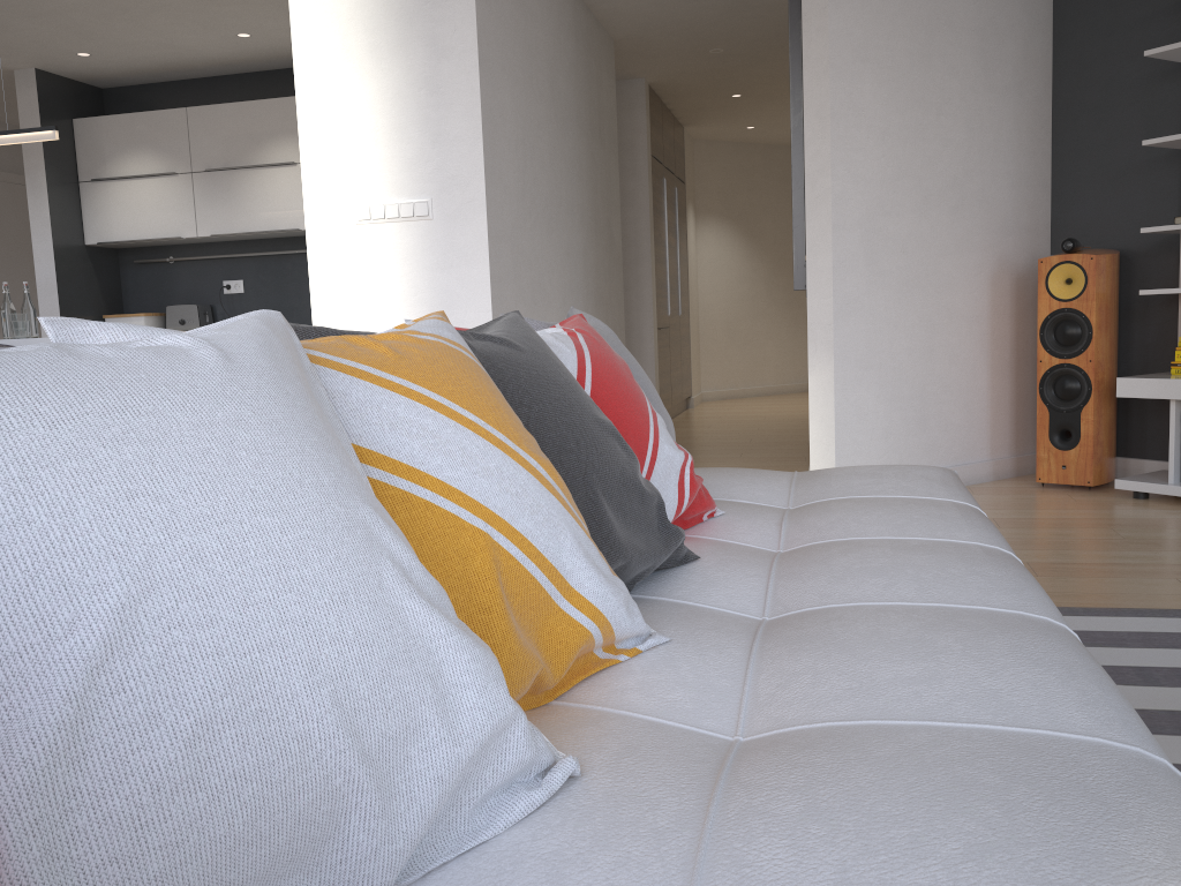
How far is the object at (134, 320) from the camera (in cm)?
681.6
